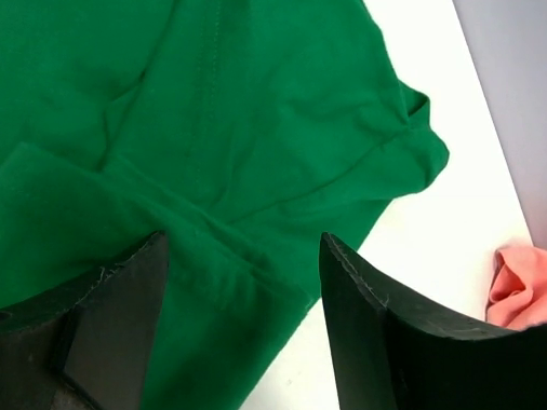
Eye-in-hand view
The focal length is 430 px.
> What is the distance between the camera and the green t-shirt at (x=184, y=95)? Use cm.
~17.1 centimetres
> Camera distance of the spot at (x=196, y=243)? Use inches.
~6.9 inches
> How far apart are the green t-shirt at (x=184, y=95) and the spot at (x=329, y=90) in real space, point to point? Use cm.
~8.5 centimetres
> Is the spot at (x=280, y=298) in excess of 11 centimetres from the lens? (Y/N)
Y
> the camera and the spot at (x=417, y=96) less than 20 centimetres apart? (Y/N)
N
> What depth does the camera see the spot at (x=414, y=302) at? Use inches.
~3.5 inches
